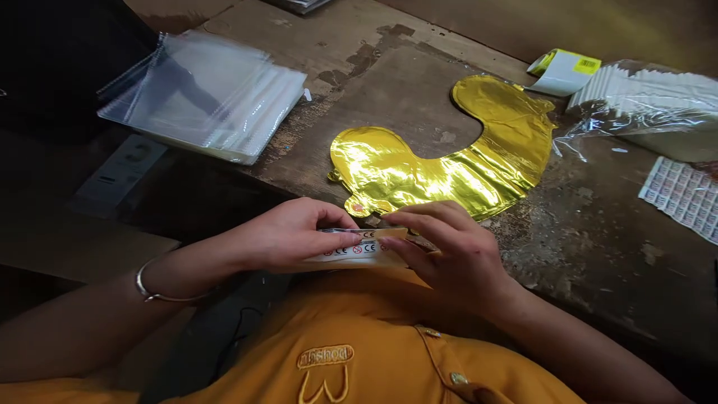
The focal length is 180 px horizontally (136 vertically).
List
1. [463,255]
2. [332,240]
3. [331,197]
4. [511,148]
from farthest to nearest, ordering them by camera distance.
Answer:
[511,148] > [331,197] > [332,240] > [463,255]

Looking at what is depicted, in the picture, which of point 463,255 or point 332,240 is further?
point 332,240

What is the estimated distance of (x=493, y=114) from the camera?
324 millimetres

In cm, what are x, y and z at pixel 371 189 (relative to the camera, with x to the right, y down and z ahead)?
(3.0, -2.5, 25.7)

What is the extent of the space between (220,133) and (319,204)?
187 millimetres

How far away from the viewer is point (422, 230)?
0.143 meters

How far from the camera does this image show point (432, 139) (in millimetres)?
305

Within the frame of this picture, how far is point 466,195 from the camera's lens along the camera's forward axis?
27.3 centimetres

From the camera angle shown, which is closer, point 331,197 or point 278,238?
point 278,238

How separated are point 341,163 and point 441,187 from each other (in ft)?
0.524

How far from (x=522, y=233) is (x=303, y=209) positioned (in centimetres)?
33.6

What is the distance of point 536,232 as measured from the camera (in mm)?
280

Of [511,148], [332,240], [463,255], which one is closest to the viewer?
[463,255]

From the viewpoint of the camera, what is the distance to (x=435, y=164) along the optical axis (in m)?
0.281

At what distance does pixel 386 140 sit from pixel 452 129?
13.1cm

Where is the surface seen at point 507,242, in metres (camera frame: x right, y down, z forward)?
(0.237, 0.080, 0.269)

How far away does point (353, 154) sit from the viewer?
26.9 cm

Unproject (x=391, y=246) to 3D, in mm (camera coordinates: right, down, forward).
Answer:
(37, 54, 164)

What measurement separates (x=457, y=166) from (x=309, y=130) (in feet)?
0.814

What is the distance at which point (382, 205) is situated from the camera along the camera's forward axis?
25.0 centimetres

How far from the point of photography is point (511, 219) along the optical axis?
11.08 inches

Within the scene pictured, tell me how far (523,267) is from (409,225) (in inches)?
10.01
